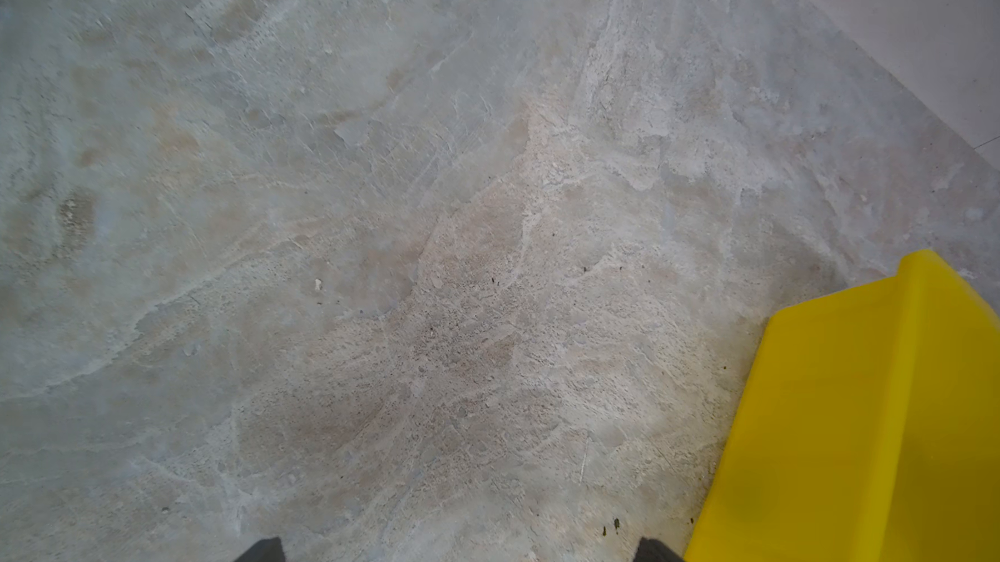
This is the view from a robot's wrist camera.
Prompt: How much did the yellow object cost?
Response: I can't tell from the photo.

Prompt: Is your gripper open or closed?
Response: It looks open.

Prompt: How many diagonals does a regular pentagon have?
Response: A regular pentagon has five diagonals.

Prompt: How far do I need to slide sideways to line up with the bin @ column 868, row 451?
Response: 16.4 cm to the right

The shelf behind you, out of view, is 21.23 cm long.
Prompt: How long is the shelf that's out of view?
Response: 21.23 cm

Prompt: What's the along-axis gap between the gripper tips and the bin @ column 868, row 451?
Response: 5.1 cm

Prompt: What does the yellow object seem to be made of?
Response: Plastic

